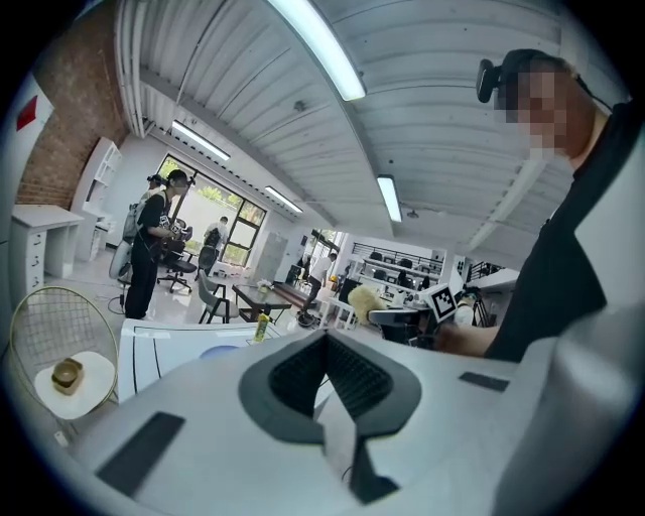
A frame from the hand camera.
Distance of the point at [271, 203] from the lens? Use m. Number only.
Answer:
4.45
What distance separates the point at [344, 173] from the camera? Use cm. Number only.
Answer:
239
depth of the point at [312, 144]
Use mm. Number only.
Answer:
1928
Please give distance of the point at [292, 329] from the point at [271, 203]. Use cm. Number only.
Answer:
367
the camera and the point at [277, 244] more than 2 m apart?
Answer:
yes
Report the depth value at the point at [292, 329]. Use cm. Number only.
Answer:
267
